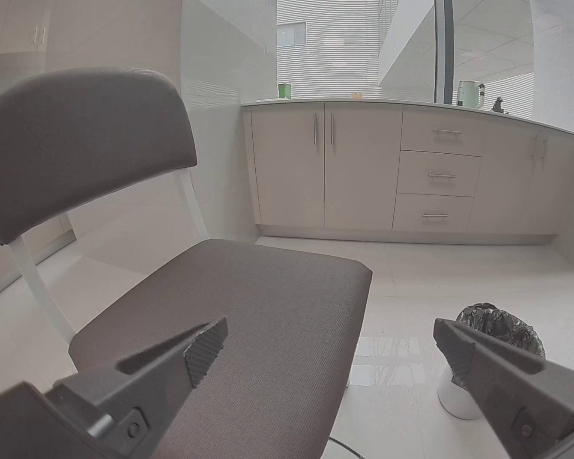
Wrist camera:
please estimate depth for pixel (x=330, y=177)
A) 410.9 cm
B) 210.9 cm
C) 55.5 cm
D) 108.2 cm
D)
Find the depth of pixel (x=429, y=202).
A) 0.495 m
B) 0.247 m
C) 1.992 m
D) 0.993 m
D)
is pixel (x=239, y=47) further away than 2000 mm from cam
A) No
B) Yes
A)
